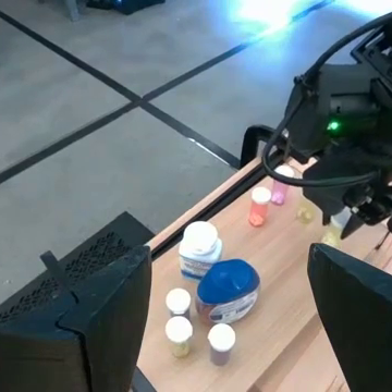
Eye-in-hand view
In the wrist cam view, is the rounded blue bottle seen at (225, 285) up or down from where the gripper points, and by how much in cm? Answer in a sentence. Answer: The up/down move of the end effector in its own frame that lines it up with the rounded blue bottle seen at (225, 285) is 15.5 centimeters down.
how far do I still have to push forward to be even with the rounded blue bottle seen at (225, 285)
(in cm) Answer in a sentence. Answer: The approach depth from the fingertips to the rounded blue bottle seen at (225, 285) is about 21.9 centimeters.
